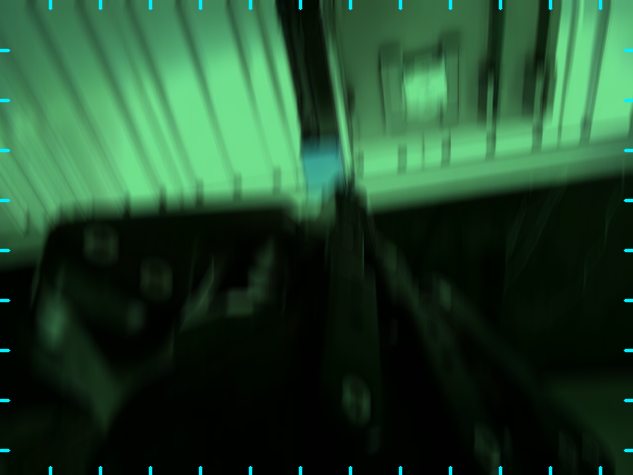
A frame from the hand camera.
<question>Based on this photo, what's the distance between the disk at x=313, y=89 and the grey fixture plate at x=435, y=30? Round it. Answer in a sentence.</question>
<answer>distance from the disk at x=313, y=89 to the grey fixture plate at x=435, y=30 is roughly 7 in</answer>
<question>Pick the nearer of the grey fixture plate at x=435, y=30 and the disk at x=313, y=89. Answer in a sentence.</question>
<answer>Between the grey fixture plate at x=435, y=30 and the disk at x=313, y=89, the lens is nearest to the disk.</answer>
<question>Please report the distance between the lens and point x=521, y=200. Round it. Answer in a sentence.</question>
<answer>The z-distance from the camera to point x=521, y=200 is 51 in.</answer>
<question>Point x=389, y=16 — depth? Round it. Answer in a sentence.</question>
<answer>The camera sees point x=389, y=16 at a depth of 12 in.</answer>
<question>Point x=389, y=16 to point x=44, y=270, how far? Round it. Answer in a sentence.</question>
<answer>The distance separating point x=389, y=16 and point x=44, y=270 is roughly 12 in.</answer>
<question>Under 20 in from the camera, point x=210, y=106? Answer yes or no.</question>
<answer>Yes.</answer>
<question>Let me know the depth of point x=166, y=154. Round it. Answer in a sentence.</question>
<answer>Point x=166, y=154 sits 15 in from the camera.</answer>
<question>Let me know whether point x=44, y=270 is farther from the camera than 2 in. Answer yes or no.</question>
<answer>Yes.</answer>
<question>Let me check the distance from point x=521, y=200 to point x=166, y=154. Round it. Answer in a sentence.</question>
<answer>Measured in 3D, the distance from point x=521, y=200 to point x=166, y=154 is 49 in.</answer>
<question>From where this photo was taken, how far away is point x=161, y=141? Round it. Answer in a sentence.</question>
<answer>The distance from the camera to point x=161, y=141 is 14 in.</answer>
